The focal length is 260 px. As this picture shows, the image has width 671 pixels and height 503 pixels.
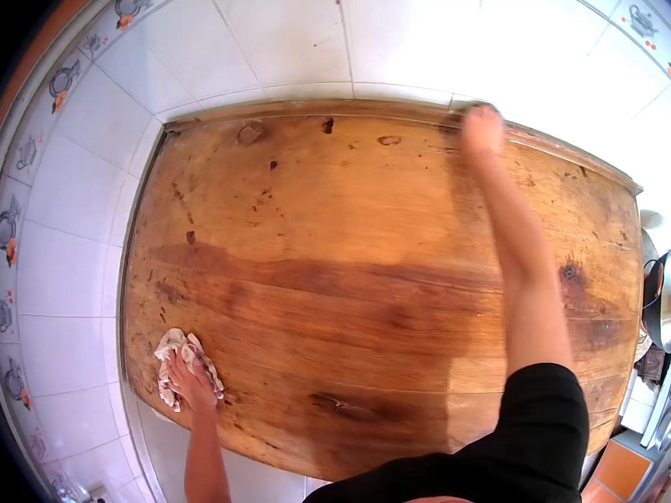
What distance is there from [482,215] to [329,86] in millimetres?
401

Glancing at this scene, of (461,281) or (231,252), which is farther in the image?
(231,252)

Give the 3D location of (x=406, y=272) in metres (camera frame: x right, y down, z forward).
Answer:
(0.120, 0.036, 0.428)

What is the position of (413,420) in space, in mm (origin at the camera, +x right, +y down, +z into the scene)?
(133, 307, 377)

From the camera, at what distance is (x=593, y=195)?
374 mm

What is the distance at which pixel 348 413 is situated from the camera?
39.8 cm

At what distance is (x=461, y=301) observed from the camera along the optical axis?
0.40 metres

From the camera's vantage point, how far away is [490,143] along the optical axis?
355 millimetres

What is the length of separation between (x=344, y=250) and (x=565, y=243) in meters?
0.47

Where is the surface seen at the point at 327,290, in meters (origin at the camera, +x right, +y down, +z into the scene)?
(-0.015, 0.068, 0.445)

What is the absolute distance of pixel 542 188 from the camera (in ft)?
1.33

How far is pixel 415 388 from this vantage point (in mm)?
388

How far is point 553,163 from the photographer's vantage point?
1.338 feet

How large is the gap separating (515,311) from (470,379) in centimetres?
21.2

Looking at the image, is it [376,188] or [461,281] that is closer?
[461,281]

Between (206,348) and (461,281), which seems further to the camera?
(206,348)

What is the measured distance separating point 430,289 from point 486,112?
0.35m

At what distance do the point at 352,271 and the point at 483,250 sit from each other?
243mm

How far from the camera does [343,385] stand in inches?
16.06

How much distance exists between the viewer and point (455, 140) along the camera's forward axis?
1.490 feet

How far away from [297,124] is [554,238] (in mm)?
602
